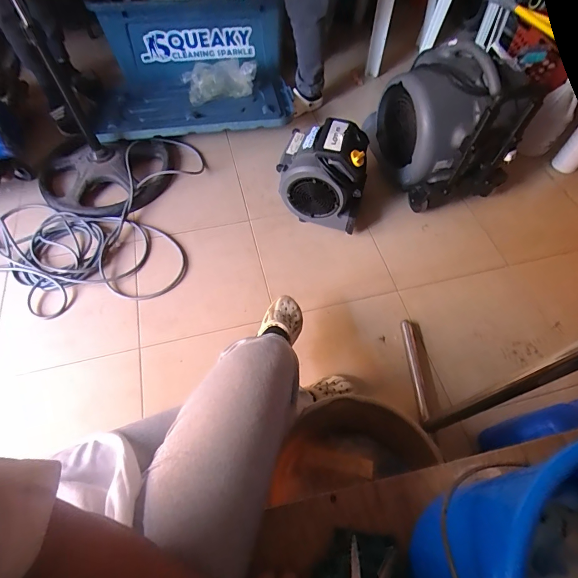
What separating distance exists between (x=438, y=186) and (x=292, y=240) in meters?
0.516

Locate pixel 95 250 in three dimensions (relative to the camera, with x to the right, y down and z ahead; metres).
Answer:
(-0.645, -0.128, 1.181)

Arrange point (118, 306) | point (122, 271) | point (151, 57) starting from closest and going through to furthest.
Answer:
1. point (118, 306)
2. point (122, 271)
3. point (151, 57)

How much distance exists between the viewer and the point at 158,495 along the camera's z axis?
368 millimetres

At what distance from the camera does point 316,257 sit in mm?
1181

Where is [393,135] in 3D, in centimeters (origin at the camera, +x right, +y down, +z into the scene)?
(37.5, -55.1, 127.3)

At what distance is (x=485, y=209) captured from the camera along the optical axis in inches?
49.27

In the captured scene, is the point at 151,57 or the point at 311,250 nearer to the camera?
the point at 311,250

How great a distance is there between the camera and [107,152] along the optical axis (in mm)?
1317

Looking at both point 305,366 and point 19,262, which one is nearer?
point 305,366

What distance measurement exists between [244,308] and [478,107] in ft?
3.021

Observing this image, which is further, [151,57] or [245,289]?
[151,57]

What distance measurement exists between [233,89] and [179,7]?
0.328 meters

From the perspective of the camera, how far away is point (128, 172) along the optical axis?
133.5cm

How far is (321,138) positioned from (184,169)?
0.583m

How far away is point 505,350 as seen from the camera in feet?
3.367

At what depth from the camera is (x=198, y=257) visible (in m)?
1.179

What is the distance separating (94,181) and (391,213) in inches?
42.82

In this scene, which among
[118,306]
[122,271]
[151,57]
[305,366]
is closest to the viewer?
[305,366]

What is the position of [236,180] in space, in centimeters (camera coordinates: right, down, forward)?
(-19.5, -39.8, 130.1)

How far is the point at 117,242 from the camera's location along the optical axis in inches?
47.63

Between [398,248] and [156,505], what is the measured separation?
3.526 ft

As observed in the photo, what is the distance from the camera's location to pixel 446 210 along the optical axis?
125.2 cm
